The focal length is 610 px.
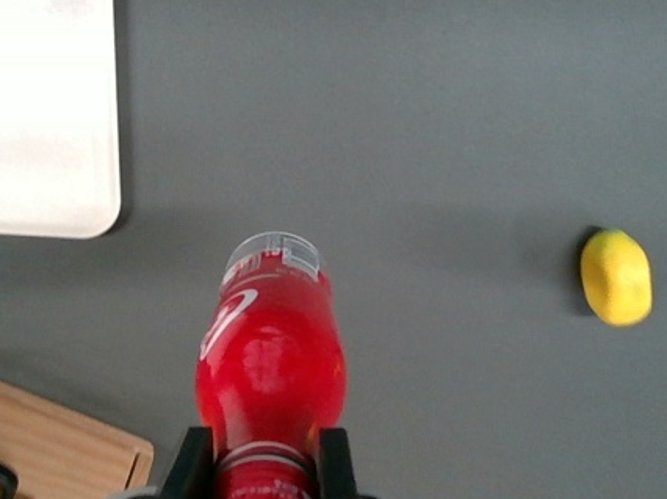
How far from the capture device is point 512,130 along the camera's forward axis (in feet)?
1.619

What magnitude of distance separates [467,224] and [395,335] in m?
0.120

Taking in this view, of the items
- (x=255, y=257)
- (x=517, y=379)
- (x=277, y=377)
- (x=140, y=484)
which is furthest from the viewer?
(x=517, y=379)

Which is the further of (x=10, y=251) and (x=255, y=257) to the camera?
(x=10, y=251)

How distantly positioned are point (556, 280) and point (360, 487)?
0.286m

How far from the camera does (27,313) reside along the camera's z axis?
1.684ft

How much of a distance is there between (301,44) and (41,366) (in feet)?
1.203

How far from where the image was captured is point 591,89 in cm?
48.7

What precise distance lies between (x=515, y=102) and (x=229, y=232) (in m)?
0.253

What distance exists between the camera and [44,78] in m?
0.442

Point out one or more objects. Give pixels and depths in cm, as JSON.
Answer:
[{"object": "bottle", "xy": [268, 373], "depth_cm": 17.3}]

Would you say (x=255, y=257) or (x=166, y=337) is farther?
(x=166, y=337)

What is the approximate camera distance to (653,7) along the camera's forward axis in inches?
18.41

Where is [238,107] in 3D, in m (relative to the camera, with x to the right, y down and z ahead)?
(-0.074, -0.110, 0.465)

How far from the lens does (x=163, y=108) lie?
18.11 inches

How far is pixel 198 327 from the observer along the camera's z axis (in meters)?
0.534

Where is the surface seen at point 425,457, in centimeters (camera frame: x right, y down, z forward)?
(9.2, 21.0, 61.2)

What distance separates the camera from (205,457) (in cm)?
14.0
